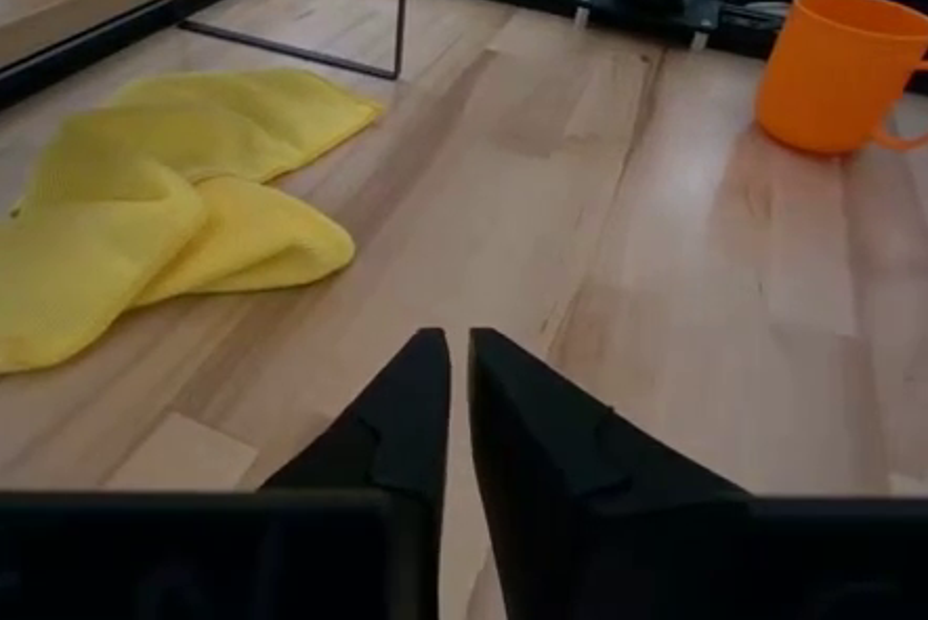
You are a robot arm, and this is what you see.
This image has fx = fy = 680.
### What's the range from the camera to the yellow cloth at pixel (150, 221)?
298 millimeters

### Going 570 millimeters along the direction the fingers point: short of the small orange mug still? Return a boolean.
false

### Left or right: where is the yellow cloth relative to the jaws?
left

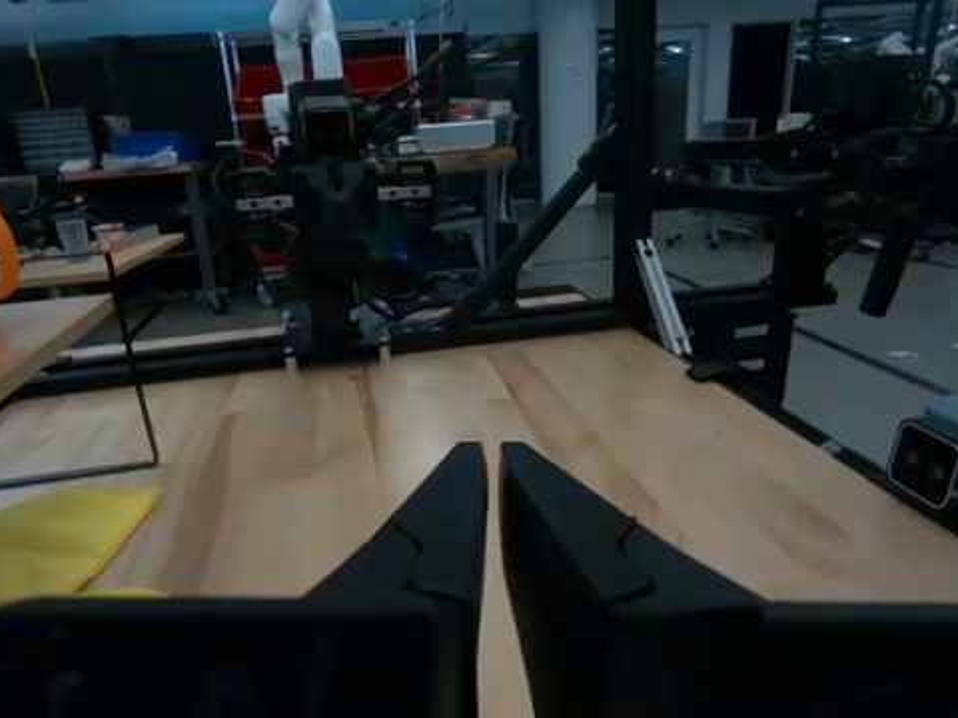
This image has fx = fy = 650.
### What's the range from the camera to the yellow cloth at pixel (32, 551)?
420 millimeters

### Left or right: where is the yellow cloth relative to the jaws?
left

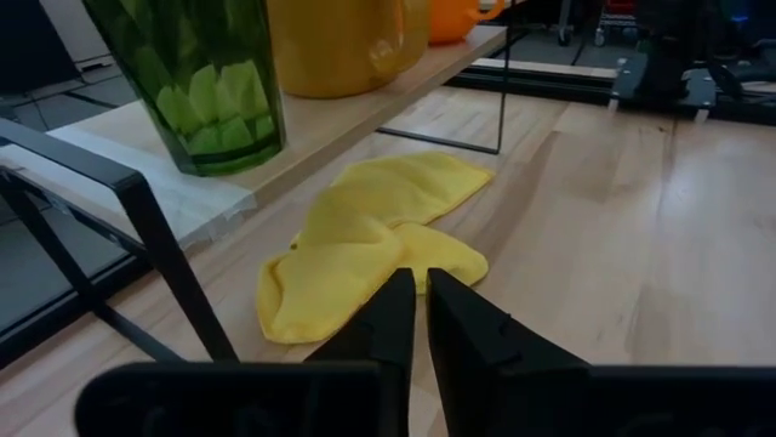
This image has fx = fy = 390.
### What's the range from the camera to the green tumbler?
167 millimeters

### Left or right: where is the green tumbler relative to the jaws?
left

